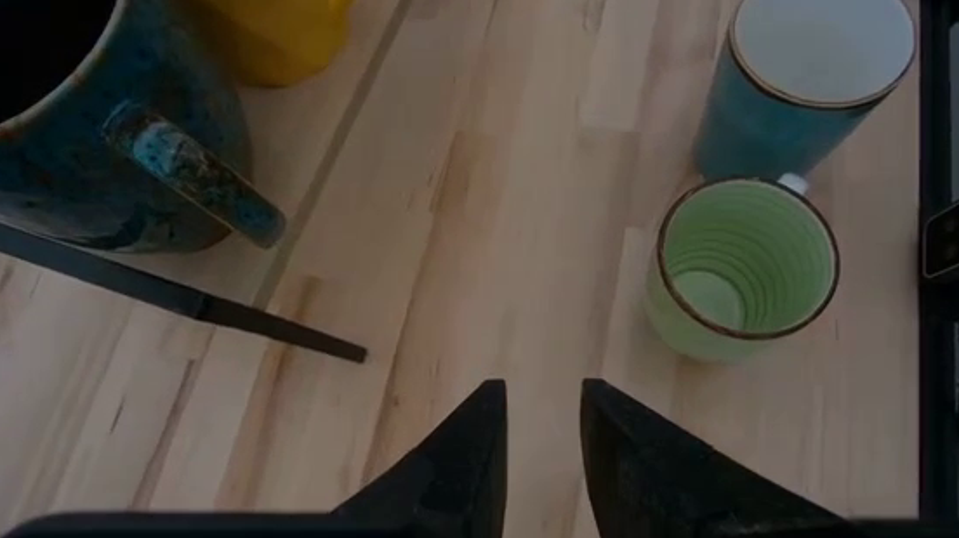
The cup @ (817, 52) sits 11.5 inches from the gripper's fingertips.
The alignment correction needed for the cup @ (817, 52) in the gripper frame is 6.2 inches right and 3.3 inches up.
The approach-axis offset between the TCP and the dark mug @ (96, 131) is 2.7 inches.
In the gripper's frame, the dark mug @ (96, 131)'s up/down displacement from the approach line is 1.9 inches up.
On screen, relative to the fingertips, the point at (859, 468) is lower.
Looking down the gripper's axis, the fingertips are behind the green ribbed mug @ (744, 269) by 9.2 inches.
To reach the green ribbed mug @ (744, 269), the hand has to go right.
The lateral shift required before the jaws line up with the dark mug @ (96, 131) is 4.9 inches left.
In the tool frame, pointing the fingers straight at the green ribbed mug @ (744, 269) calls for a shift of 5.4 inches right and 1.5 inches down.
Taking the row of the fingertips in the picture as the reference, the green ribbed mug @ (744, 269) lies above it.
